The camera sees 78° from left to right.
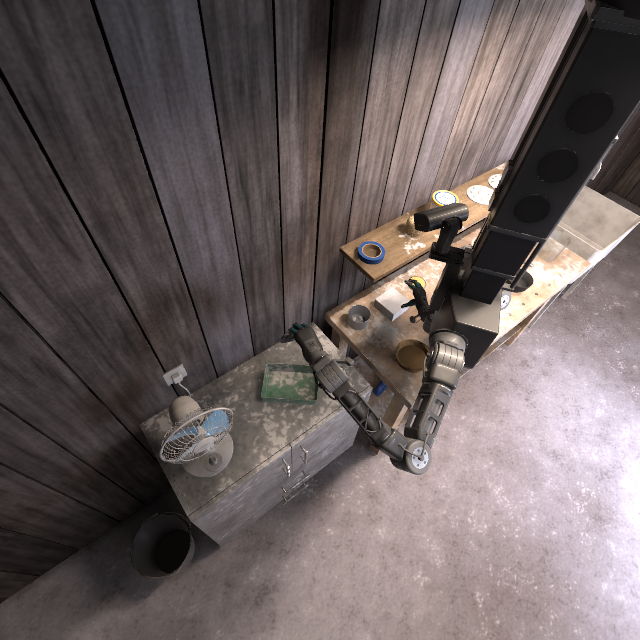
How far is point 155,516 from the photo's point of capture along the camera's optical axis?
1.969 meters

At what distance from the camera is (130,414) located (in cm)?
154.7

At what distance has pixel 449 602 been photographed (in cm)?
203.5

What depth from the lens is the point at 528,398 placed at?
274.9 centimetres

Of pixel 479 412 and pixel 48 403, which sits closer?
pixel 48 403

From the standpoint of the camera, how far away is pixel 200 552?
6.912 feet

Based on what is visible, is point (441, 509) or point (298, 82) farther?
point (441, 509)

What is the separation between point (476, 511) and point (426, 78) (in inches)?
87.78

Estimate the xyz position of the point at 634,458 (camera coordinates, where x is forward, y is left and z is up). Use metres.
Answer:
(2.537, -2.022, -0.891)

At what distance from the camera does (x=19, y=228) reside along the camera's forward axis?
2.758 feet

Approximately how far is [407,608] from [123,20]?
252.5cm

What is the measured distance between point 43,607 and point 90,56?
2437mm

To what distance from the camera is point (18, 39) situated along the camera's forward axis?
0.648 metres

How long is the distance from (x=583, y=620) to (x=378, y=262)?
2131 mm

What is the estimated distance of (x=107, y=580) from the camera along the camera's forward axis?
6.606 feet

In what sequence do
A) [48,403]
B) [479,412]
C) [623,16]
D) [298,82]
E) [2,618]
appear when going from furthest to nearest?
1. [479,412]
2. [2,618]
3. [48,403]
4. [298,82]
5. [623,16]

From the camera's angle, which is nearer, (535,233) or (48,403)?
(535,233)

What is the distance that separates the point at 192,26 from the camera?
0.788 metres

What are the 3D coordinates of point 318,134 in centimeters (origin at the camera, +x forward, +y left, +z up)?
(118.6, 0.5, 55.8)

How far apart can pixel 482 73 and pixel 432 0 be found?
47.2 cm

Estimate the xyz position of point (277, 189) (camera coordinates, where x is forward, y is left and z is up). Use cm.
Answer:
(123.3, 13.3, 40.8)

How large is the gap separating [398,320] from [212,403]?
0.973 meters

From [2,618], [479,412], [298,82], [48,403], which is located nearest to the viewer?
[298,82]
